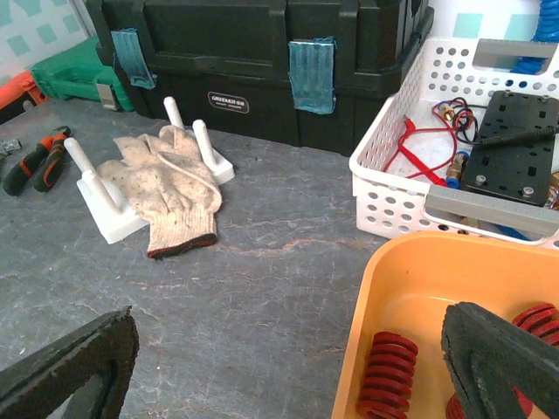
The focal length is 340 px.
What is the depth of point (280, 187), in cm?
38.2
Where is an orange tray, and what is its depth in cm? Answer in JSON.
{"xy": [422, 272], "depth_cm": 25.3}
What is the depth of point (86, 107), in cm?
58.3
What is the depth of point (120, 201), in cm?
37.4
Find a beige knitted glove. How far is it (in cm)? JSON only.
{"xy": [163, 179], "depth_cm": 37.1}
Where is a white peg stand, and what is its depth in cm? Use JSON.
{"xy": [220, 166], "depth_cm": 39.6}
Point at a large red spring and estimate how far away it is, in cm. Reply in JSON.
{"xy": [385, 394], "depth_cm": 19.7}
